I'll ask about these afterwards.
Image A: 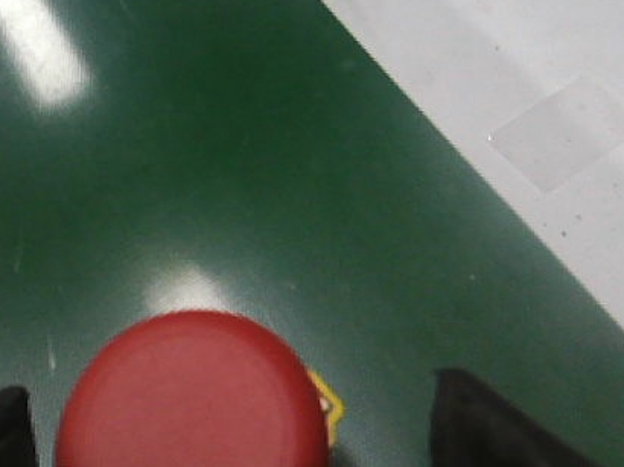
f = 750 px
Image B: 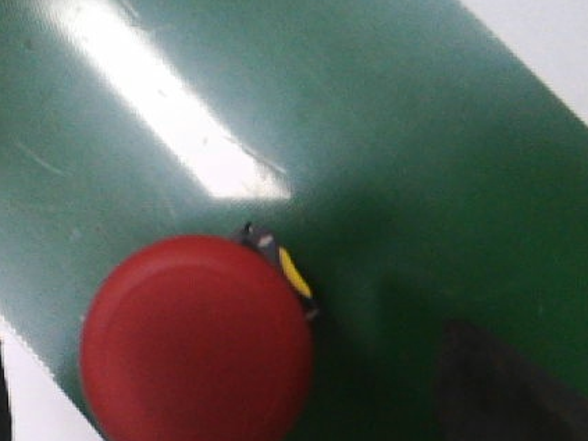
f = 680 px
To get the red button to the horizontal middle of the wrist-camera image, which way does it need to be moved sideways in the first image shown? right
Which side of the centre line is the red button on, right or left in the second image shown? left
